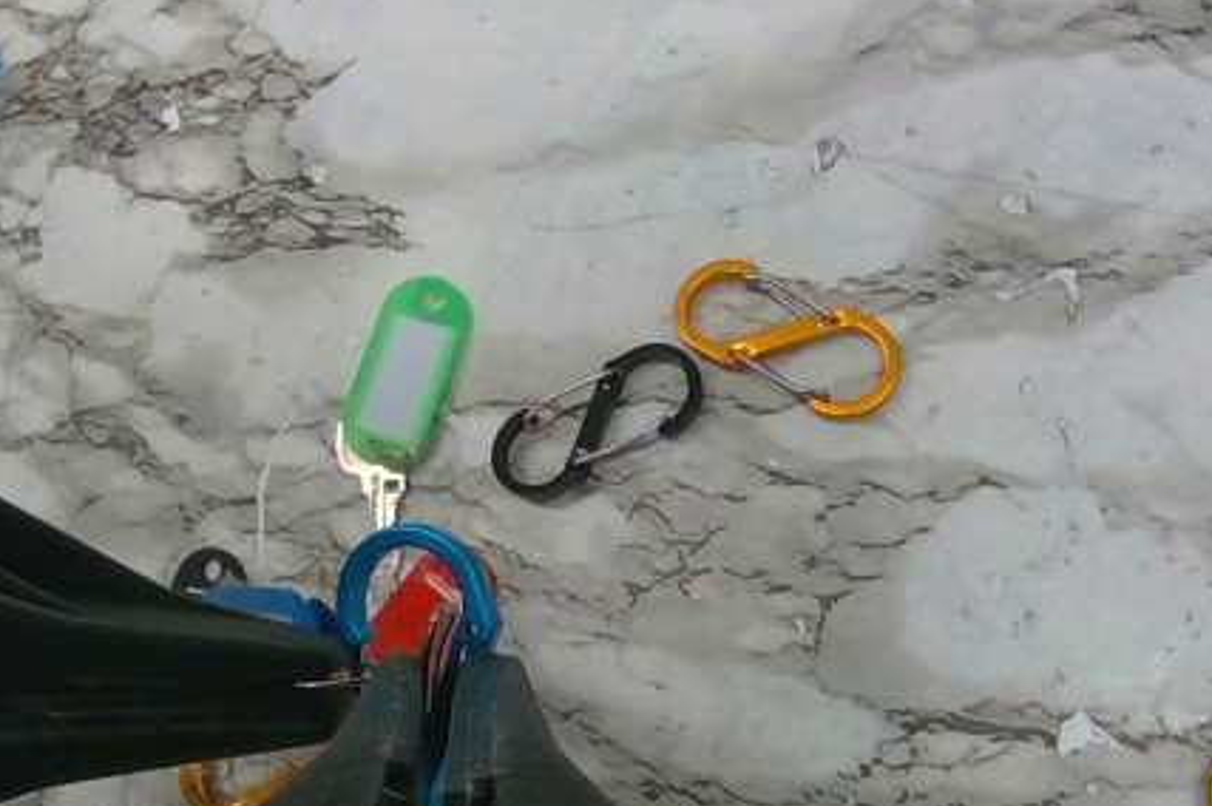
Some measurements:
Question: If the green key tag near (404,373) is the target, which direction of camera turn would correct the aim, right or left?
Options: left | right
Answer: left

Question: Seen from the camera, is the motion right or left when the hand shifts sideways from where the green key tag near (404,373) is to where the orange S-clip near (816,324) is?
Options: right | left
Answer: right

Question: With the camera turning leftward, would whatever is at the centre of the current view leave the shot later or earlier than the orange S-clip near (816,324)?
Options: earlier | later
Answer: later

